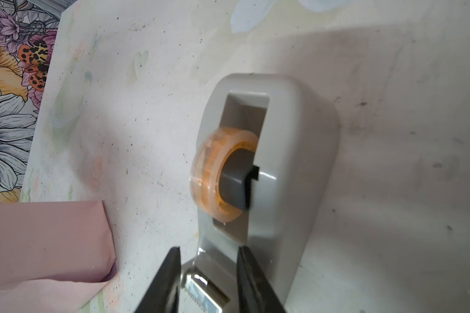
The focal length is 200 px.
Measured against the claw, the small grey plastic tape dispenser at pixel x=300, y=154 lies right.
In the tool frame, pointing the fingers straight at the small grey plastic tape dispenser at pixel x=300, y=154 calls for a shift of 1.5 inches right and 1.9 inches up.
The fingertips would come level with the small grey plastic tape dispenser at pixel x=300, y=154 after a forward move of 0.3 inches.
